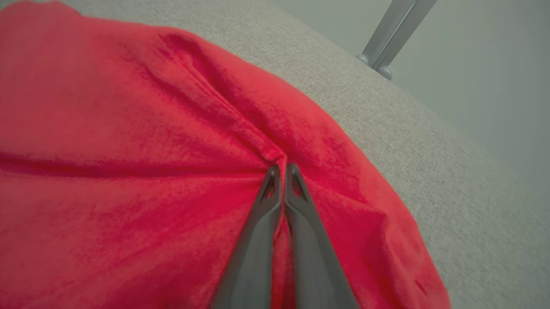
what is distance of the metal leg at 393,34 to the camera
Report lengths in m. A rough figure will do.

Approx. 0.46 m

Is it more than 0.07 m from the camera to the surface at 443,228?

Yes

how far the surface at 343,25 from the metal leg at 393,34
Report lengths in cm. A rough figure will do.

Approx. 12 cm

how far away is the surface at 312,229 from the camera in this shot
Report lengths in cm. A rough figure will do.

Approx. 7 cm

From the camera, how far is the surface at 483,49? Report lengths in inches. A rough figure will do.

Approx. 15 in

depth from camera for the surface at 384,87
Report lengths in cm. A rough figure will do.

Approx. 23 cm

